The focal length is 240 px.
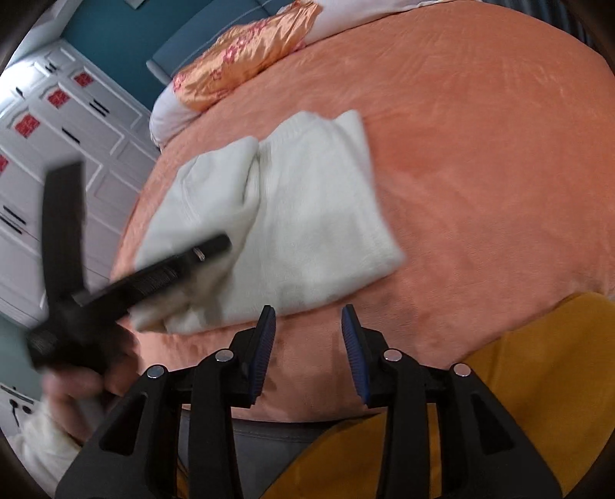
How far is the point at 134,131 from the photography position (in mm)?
1415

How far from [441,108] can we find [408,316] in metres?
0.220

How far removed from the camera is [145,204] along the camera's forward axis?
2.148ft

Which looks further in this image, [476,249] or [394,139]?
[394,139]

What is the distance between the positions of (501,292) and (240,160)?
0.264 meters

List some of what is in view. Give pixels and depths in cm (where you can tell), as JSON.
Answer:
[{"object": "sweater", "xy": [314, 215], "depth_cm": 18.2}, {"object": "white wardrobe", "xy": [57, 134]}]

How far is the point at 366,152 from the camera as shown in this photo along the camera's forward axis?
0.653 ft

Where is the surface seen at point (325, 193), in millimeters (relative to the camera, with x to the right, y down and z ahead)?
(14, -44, 185)

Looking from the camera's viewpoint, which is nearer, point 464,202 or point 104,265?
point 464,202

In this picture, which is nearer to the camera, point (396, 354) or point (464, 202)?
point (396, 354)

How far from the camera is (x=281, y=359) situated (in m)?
0.167

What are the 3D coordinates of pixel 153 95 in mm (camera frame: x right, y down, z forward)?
(-1398, -1390, 1449)

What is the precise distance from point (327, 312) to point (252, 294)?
0.066 meters

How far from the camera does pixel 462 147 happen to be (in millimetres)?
161

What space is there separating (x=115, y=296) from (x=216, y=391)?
0.219 feet

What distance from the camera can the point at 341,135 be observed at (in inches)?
8.33

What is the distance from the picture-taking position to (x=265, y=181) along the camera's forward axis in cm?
23.5

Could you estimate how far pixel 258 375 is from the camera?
0.249 feet
